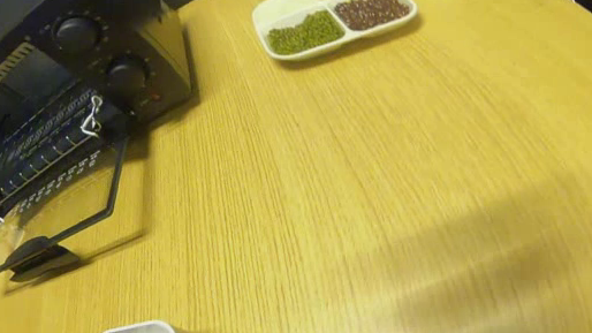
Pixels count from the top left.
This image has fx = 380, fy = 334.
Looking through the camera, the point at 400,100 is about 25.2 cm away.
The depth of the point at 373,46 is 29.9 cm.
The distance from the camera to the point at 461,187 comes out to 19.5 cm.
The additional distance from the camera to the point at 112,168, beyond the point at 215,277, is 6.2 cm.
